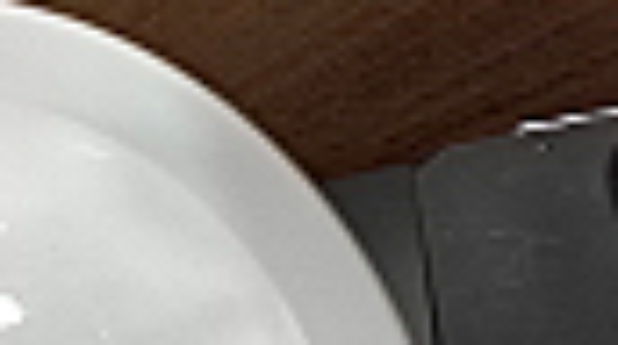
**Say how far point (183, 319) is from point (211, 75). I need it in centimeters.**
75.1 cm

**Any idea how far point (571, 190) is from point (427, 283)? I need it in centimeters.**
11.9 cm

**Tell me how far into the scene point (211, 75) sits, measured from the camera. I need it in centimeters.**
88.6 cm

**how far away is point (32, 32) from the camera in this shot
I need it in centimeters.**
14.2 cm

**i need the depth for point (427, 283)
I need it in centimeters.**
49.0 cm

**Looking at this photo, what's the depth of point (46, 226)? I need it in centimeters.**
16.1 cm

